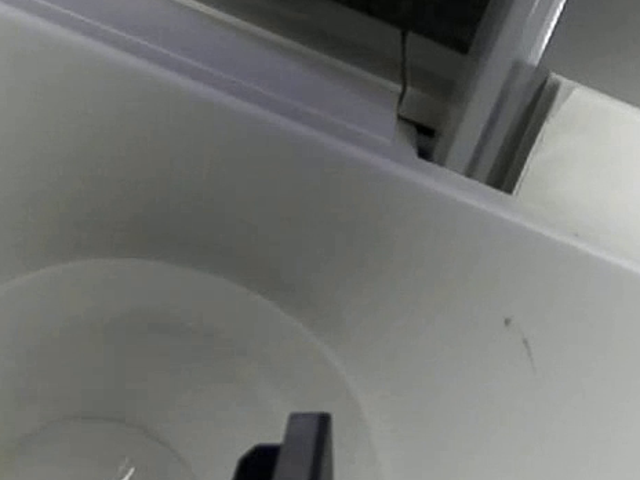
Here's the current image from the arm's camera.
Q: How much greater is the camera distance to pixel column 637, row 271 than to pixel column 308, row 444? Spell it out.
A: Twenty-two centimetres.
Q: Let me know the depth of the pale saucer at column 124, row 287. Spell it out.
A: Thirty-six centimetres.
Q: Kindly provide the distance between the counter at column 468, row 417 and the pale saucer at column 124, row 287. Spell it out.
A: Fourteen centimetres.
Q: Compute the depth of the counter at column 468, row 417 in camera coordinates. Spell it out.
A: Thirty-eight centimetres.
Q: Give me the difference in range between pixel column 604, row 88 and pixel column 469, row 342, the first being farther. Spell it out.
A: Seventeen centimetres.
Q: Can you tell me whether pixel column 418, row 127 or pixel column 418, row 397 is closer to the camera?
A: Pixel column 418, row 397.
Q: Find the depth of pixel column 225, row 192. Spell it out.
A: Thirty-six centimetres.
